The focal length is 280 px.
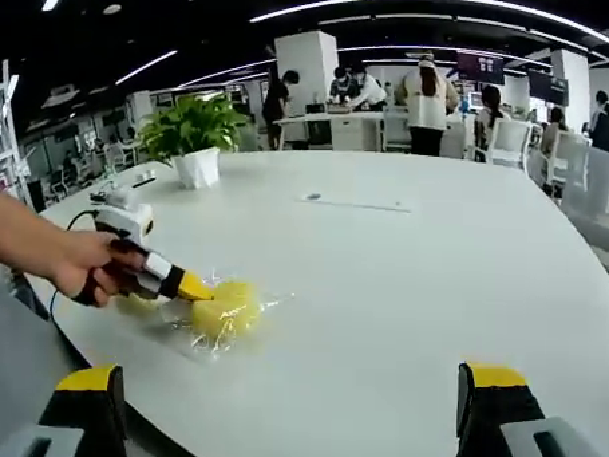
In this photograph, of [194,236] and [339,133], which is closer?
[194,236]

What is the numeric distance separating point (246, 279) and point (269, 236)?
5.60 inches

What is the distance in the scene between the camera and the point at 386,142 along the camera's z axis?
325.4 cm

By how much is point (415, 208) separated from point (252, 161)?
33.65 inches

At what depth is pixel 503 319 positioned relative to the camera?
286 mm

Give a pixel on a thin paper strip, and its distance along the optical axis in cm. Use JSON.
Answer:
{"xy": [358, 203], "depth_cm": 66.7}

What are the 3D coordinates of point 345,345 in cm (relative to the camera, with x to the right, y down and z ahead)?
(4.6, 12.7, 28.8)

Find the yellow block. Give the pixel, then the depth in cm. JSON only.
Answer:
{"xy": [225, 310], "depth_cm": 31.3}

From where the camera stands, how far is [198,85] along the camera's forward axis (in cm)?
531.7

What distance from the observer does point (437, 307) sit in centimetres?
32.6

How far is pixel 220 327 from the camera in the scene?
304 millimetres

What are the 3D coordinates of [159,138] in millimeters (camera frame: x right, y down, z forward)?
(-470, -303, 811)

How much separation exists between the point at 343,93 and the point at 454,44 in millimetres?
3011

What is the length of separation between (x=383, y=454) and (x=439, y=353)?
132mm

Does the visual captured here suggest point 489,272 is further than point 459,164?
No

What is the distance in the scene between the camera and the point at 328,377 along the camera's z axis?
0.252 m

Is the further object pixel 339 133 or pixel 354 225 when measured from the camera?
pixel 339 133

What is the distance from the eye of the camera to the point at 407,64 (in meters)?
5.095

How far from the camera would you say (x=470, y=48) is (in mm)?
4169

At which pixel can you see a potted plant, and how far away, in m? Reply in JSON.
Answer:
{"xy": [192, 142], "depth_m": 0.834}
